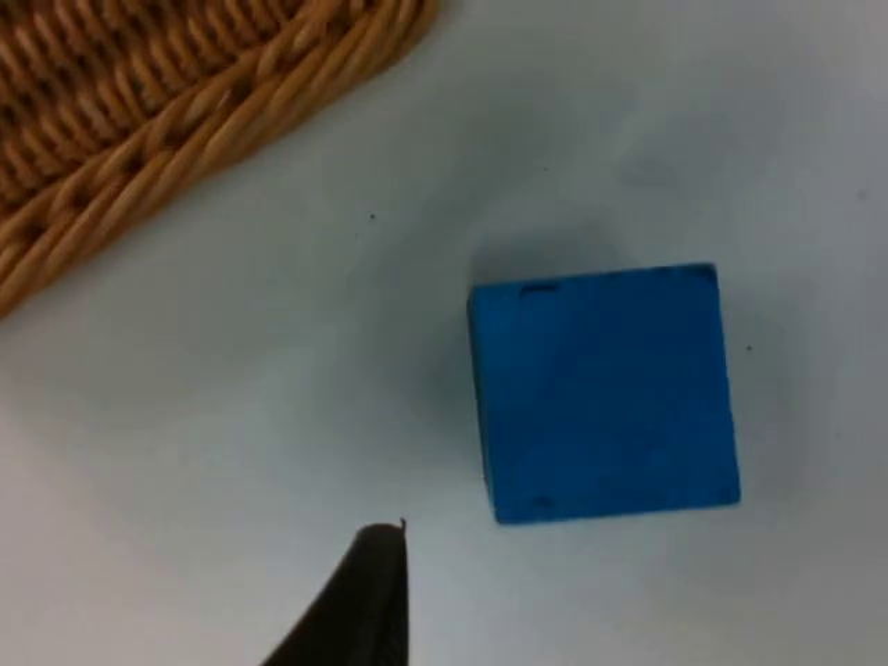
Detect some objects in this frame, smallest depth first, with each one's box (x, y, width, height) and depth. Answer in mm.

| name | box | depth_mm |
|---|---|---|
| blue block | [469, 264, 272, 259] | 171 |
| brown wicker basket | [0, 0, 437, 316] | 212 |

